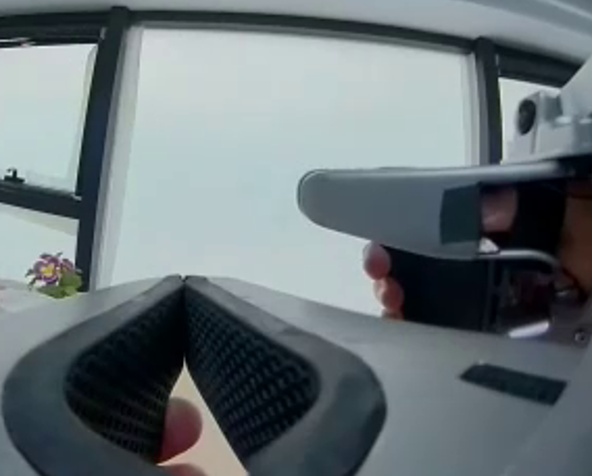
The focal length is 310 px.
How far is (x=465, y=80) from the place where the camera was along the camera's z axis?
133.1 centimetres

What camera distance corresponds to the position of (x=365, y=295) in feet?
4.613

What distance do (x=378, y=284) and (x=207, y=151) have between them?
3.726 feet

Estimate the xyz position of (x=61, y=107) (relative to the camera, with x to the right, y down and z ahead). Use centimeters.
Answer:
(-99.2, -51.9, 101.3)

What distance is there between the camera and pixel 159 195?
1187mm

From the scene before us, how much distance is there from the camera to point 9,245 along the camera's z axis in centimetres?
109.4

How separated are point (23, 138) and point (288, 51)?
50.22 inches

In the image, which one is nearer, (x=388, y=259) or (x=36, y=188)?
(x=388, y=259)

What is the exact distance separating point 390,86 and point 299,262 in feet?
2.636

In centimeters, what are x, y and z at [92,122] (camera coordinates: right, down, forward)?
(-78.4, -42.5, 99.8)

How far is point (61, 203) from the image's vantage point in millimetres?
1070

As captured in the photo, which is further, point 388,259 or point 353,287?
point 353,287

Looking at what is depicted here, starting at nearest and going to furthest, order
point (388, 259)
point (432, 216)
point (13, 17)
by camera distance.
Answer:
point (432, 216) → point (388, 259) → point (13, 17)

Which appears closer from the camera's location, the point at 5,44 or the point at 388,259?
the point at 388,259

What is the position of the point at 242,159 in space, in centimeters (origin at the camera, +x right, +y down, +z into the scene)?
(-19.9, -30.0, 121.3)

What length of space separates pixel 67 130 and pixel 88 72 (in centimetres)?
28.4

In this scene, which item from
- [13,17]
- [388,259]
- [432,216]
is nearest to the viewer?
[432,216]

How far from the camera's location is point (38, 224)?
110.1 centimetres

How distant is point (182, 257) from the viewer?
1255 mm

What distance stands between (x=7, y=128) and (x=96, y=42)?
62.7 centimetres

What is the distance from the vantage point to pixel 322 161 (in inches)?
49.88

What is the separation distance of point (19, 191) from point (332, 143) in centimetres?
137.6

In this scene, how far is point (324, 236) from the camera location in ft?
4.354
